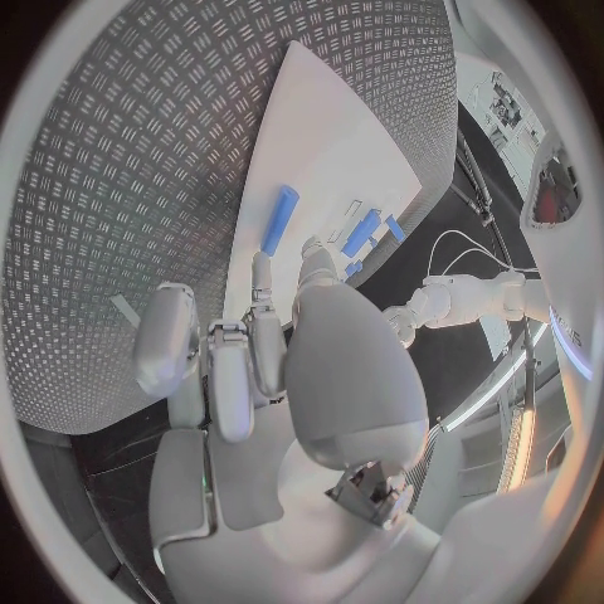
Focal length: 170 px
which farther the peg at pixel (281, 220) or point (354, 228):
Point (354, 228)
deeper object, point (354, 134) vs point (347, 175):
Point (347, 175)
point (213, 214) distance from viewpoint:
103 mm
